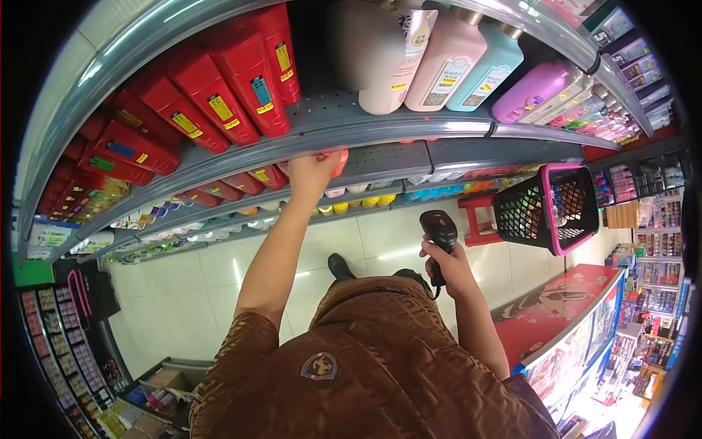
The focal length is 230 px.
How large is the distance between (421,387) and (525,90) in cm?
47.3

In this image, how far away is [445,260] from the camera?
1.269 ft

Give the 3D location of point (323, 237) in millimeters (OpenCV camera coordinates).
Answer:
(-194, 34, 1382)

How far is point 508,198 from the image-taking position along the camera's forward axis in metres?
0.920

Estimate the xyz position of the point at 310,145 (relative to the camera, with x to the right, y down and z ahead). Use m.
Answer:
(-0.079, -0.154, 0.374)

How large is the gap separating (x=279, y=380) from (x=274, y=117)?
331 millimetres

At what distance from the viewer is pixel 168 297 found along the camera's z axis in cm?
130.9

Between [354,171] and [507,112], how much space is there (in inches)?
18.68

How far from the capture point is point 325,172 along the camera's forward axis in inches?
16.25

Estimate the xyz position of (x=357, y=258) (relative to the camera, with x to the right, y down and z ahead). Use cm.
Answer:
(1.8, 17.0, 142.3)

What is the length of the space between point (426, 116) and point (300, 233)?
308mm

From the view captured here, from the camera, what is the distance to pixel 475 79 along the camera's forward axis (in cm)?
23.5

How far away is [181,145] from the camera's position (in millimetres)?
295

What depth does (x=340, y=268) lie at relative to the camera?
138.6cm

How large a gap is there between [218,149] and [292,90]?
150mm

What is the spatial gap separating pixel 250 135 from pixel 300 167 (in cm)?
12.9

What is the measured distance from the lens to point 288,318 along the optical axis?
1428 millimetres

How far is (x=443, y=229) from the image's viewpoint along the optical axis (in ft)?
1.323

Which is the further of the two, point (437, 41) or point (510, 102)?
point (510, 102)
